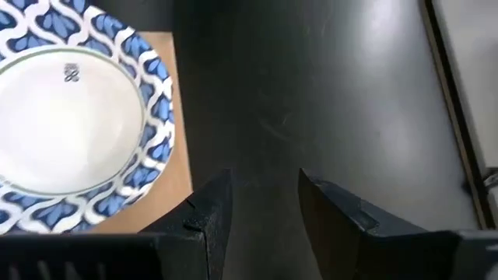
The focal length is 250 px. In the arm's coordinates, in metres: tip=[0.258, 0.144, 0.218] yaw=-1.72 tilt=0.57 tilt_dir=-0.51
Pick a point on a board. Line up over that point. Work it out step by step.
Board: pixel (173, 171)
Spot straight below the gripper: (217, 181)
Gap right in the picture: about -0.053 m
Gap up in the picture: about 0.011 m
Picture right, in the arm's axes = (cos(yaw), sin(yaw)) = (cos(-1.72), sin(-1.72)) = (-0.149, -0.989)
Picture up, in the arm's axes = (-sin(yaw), cos(yaw)) = (0.989, -0.149)
Move = gap right * picture right + gap up * picture up = -0.053 * (-0.149, -0.989) + 0.011 * (0.989, -0.149) = (0.019, 0.051) m
Goal = tip + move = (0.258, 0.144) + (0.019, 0.051) = (0.277, 0.195) m
Distance to move = sqrt(0.019^2 + 0.051^2) = 0.054 m
Lined up before the move (within 0.02 m)? 0.054 >= 0.02, so no
